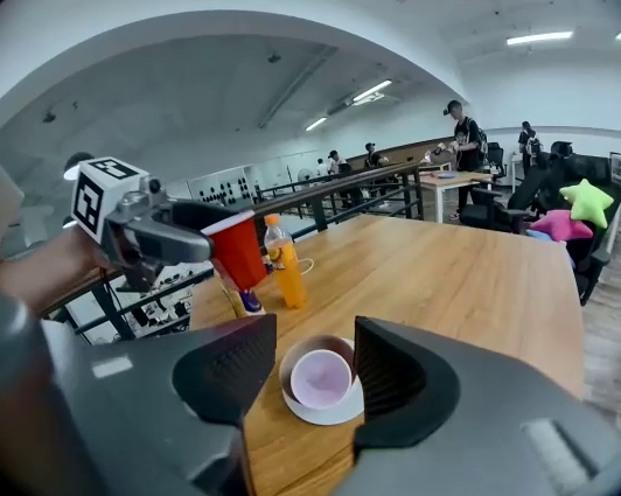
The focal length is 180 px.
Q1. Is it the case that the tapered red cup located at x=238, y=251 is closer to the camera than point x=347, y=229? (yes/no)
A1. Yes.

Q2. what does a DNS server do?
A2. Translates domain names into IP addresses.

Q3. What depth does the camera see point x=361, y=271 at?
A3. Roughly 52.6 cm.

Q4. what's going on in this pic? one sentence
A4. A gripper holds a red cup over a wooden table with a drink bottle and a pale cup on a saucer, while people stand around in the room behind.

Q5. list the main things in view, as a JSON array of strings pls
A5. ["table", "cups", "saucer", "bottle", "can", "grippers", "railing", "office chairs", "star-shaped cushions", "people", "ceiling lights"]

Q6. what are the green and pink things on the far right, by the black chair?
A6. They look like star-shaped plush cushions.

